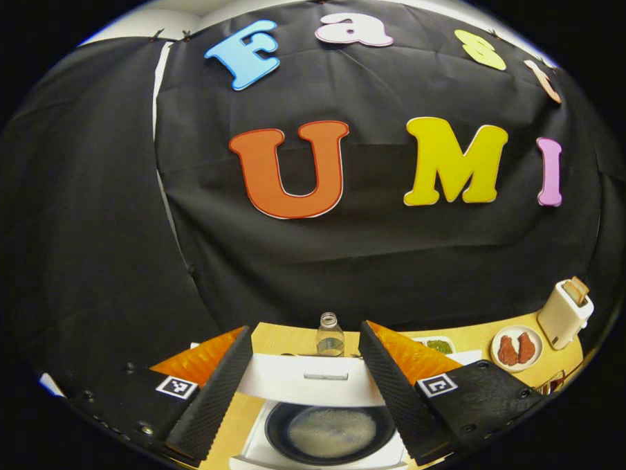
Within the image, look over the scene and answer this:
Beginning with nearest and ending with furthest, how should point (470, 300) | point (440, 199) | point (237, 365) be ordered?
point (237, 365) → point (440, 199) → point (470, 300)

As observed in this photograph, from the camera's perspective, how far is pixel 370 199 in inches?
21.20

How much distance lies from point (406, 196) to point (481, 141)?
295 millimetres

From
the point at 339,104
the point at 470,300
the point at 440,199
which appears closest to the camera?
the point at 339,104

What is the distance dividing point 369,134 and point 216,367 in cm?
55.3

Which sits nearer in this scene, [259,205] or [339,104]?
[339,104]

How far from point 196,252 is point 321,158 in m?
0.513

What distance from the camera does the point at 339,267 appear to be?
623 mm

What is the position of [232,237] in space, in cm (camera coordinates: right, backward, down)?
(-23.7, -61.7, 0.6)

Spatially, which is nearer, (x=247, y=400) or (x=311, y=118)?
(x=247, y=400)

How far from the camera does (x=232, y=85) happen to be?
0.455 m

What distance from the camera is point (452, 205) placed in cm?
51.0

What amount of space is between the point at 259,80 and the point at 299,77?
109 millimetres

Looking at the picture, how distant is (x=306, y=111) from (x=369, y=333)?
0.544m

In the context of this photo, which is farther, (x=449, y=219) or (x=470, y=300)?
(x=470, y=300)

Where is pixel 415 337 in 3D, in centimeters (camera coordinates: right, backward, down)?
(27.2, -48.2, 30.6)

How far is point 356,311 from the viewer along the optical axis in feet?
2.219

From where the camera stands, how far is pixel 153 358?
47.5 cm

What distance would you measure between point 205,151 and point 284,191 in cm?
27.3

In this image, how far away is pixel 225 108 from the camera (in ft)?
1.591

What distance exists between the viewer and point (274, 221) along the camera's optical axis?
594 millimetres

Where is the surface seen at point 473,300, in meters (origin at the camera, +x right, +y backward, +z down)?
(0.566, -0.594, 0.258)

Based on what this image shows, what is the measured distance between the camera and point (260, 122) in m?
0.495
